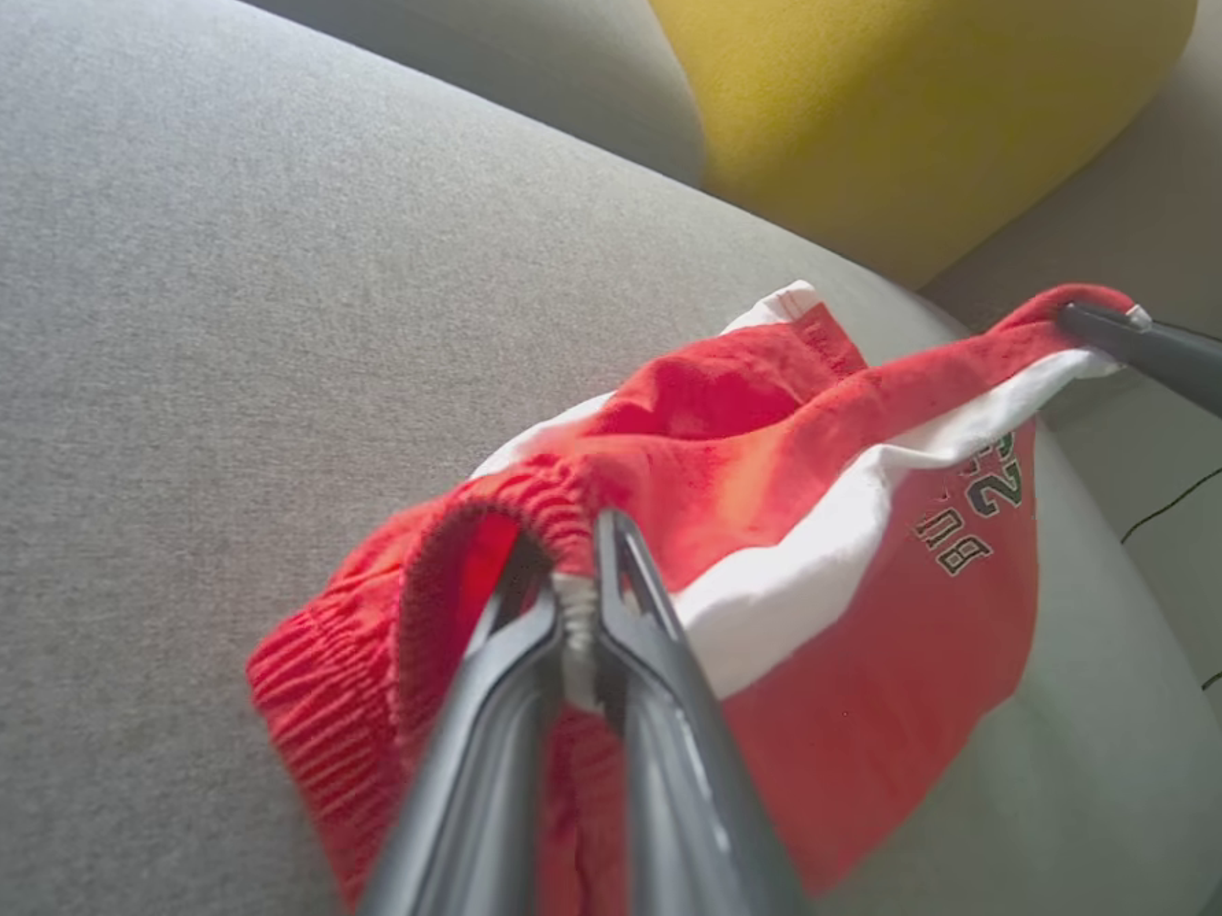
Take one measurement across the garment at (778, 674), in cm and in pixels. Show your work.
Real size ≈ 14.2 cm
Opposite edges: (620, 388), (873, 845)
Apparent size = sqrt((873 - 620)^2 + (845 - 388)^2) = 522 px
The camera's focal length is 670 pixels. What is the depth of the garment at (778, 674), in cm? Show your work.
Distance from the camera = focal length * real size / apparent size = 670 * 14.2 / 522 = 18.2 cm
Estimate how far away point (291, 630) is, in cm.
12.9
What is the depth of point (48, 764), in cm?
11.1
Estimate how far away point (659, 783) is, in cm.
6.1
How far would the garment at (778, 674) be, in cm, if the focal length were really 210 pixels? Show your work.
Distance from the camera = focal length * real size / apparent size = 210 * 14.2 / 522 = 5.7 cm
